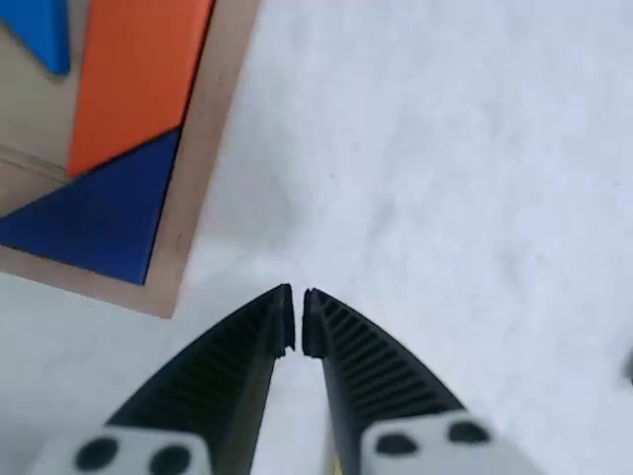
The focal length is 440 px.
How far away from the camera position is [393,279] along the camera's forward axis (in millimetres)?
142

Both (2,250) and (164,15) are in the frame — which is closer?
(164,15)

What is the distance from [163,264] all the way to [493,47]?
4.24 inches

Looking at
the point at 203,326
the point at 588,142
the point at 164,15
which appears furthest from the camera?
the point at 203,326

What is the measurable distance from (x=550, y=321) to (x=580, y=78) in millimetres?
75

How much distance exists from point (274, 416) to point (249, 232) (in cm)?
7.3

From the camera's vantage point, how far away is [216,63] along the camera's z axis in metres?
0.11

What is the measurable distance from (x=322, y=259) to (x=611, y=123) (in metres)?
0.09

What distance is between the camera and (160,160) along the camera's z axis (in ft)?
0.39

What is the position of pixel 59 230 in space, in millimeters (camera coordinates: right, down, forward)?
(-76, -2, 126)

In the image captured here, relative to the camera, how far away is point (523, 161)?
12.6cm

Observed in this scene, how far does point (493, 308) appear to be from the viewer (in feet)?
0.48

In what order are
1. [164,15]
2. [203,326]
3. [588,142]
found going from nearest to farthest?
[164,15] → [588,142] → [203,326]

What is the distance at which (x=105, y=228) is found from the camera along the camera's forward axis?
0.13 m

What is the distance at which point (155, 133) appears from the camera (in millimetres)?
114

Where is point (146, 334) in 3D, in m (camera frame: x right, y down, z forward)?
(-0.062, 0.033, 0.152)

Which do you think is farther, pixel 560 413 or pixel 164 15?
pixel 560 413

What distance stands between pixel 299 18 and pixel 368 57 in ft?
0.07

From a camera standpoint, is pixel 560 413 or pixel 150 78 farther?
pixel 560 413

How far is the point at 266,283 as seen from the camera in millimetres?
143

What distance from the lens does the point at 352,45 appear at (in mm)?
115

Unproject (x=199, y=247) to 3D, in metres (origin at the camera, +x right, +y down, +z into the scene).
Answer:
(-0.040, 0.003, 0.139)

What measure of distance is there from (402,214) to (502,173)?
0.03 metres
